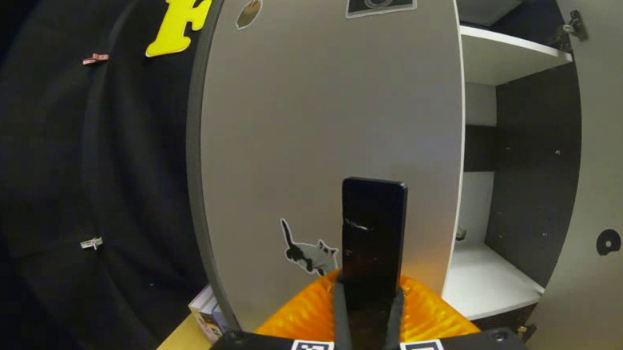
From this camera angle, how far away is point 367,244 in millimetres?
128

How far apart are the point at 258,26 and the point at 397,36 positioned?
110 millimetres

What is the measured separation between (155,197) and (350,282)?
19.4cm

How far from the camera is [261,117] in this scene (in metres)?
0.184

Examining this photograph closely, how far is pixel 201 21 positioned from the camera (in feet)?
0.589

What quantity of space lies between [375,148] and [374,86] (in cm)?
4.7

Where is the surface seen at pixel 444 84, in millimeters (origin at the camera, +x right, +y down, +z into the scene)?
(80, -63, 132)

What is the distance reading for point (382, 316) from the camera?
12.4 centimetres

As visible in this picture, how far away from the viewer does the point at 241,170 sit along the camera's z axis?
197 mm

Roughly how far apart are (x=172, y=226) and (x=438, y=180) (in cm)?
23.0

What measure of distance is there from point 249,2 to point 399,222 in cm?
22.5

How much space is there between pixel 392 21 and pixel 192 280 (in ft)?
1.028

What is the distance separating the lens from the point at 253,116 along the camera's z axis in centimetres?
18.6

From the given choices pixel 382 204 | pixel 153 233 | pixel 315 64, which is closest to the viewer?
pixel 382 204

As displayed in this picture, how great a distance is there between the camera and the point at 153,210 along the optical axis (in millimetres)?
215

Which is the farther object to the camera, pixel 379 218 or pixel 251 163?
pixel 251 163

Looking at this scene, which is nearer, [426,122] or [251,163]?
[426,122]

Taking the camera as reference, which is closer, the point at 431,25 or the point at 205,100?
the point at 431,25

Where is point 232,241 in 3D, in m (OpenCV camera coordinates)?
(-0.070, 0.065, 0.209)

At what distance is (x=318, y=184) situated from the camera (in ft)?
0.577

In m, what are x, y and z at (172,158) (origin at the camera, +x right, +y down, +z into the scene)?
(-0.126, -0.014, 0.205)

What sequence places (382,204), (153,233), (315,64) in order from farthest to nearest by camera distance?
1. (153,233)
2. (315,64)
3. (382,204)

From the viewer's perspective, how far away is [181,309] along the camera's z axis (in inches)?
9.44
